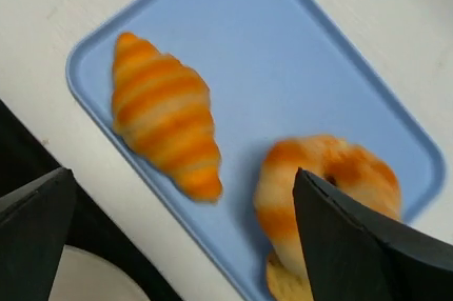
Are the gripper's fingertips right or left of the round bread from this viewpoint? Left.
Seen in this image, does the gripper lie right or left of the croissant? Right.
in the photo, does the croissant have to go down or up to get to the round bread? Down.
If the camera-carrying gripper advances 2 inches, do the fingertips stop short of the point even with the croissant? Return a boolean. True
Is 3 inches of forward travel too little to carry the fingertips to the point where they line up with the round bread? Return a boolean. True
